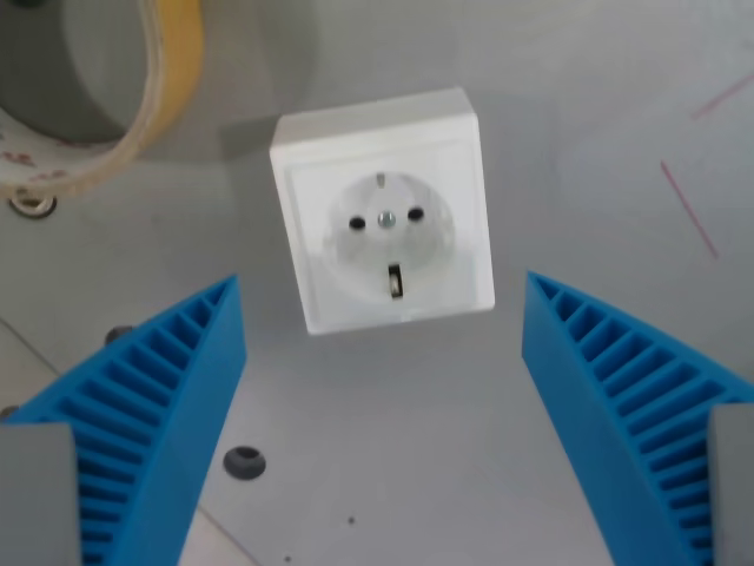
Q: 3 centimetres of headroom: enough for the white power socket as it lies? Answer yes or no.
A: no
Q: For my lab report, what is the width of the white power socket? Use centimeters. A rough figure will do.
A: 6 centimetres
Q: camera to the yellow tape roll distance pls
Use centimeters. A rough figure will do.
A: 22 centimetres
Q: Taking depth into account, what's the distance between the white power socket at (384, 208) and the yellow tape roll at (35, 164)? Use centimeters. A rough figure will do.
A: 11 centimetres
